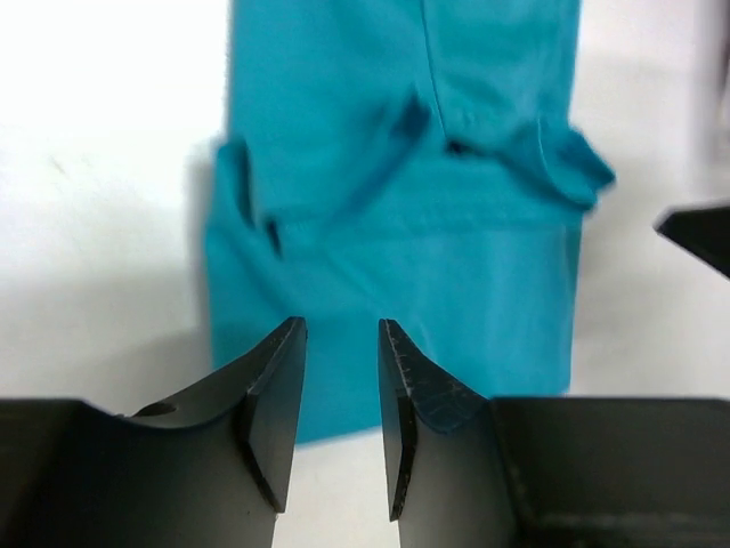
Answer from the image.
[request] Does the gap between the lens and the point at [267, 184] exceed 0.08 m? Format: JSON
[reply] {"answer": true}
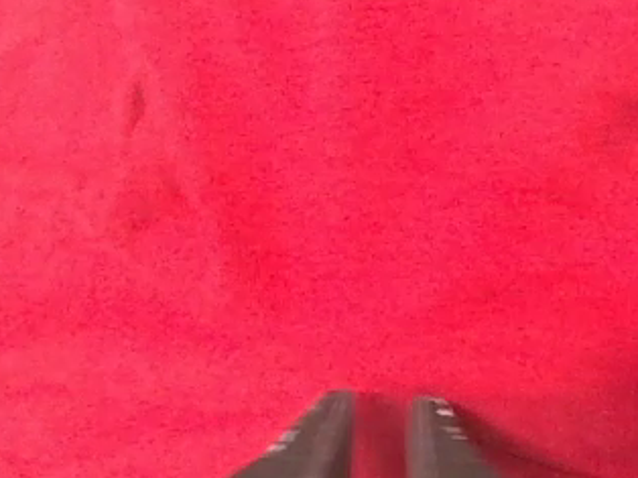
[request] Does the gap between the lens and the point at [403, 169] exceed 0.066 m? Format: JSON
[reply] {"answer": true}
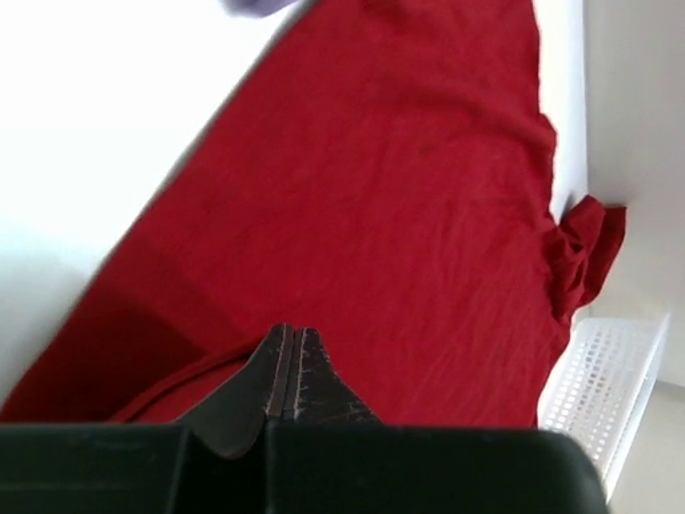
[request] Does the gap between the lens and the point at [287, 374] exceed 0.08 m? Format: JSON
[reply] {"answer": true}
